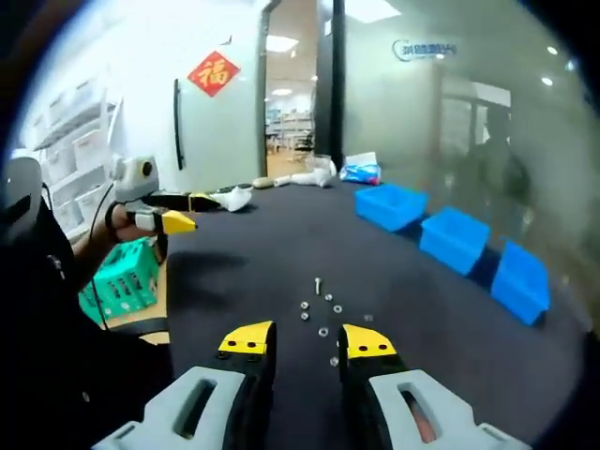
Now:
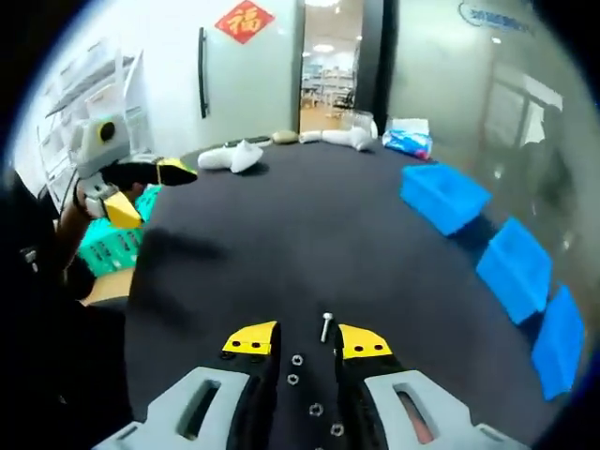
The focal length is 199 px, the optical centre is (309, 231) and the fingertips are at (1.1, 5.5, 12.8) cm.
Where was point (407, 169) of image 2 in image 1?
[358, 192]
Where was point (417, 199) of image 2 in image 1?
[368, 211]
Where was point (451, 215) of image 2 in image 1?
[396, 216]
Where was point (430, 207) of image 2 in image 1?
[379, 215]
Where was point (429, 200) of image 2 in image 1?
[378, 210]
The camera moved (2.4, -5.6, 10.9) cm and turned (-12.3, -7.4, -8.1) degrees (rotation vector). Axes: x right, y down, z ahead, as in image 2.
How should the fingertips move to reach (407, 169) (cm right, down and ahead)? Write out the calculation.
Match in image 1: (358, 192)
Lens distortion: too large to triangulate
Estimated depth ≈ 27.8 cm
Right of the camera ≈ 15.6 cm
Down from the camera ≈ -9.9 cm
Offset = (right, down, depth) - fingertips = (15.6, -9.9, 27.8) - (1.1, 5.5, 12.8) = (14.5, -15.4, 15.0) cm
Between the fingers? no
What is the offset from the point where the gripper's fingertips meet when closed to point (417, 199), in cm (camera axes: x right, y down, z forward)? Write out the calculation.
Match in image 1: (368, 211)
Lens distortion: too large to triangulate
Estimated depth ≈ 27.1 cm
Right of the camera ≈ 16.7 cm
Down from the camera ≈ -4.9 cm
Offset = (right, down, depth) - fingertips = (16.7, -4.9, 27.1) - (1.1, 5.5, 12.8) = (15.6, -10.4, 14.3) cm
Between the fingers? no
